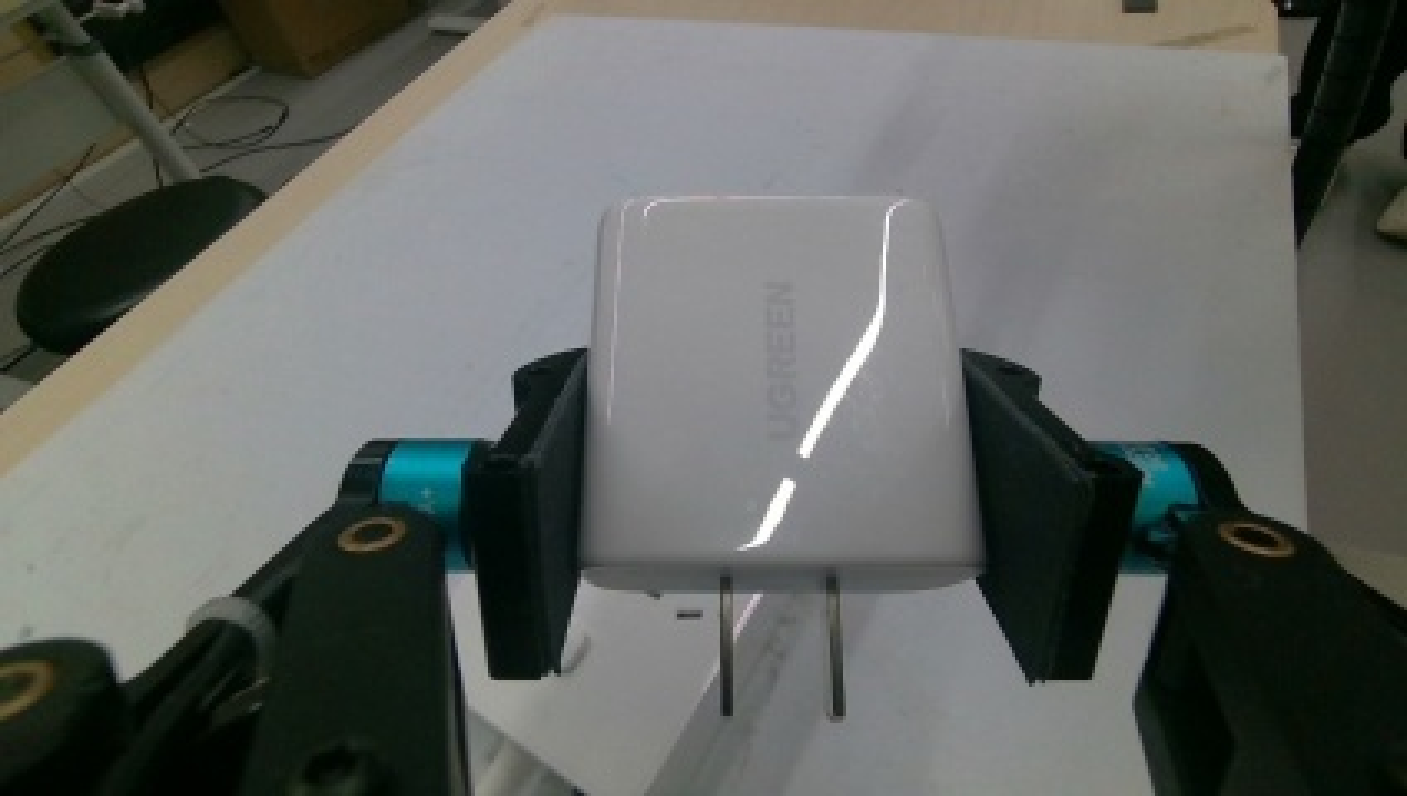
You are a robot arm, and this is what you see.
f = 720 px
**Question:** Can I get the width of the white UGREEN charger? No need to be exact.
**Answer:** Approx. 5 centimeters.

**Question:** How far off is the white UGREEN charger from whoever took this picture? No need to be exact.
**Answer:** Approx. 9 centimeters.

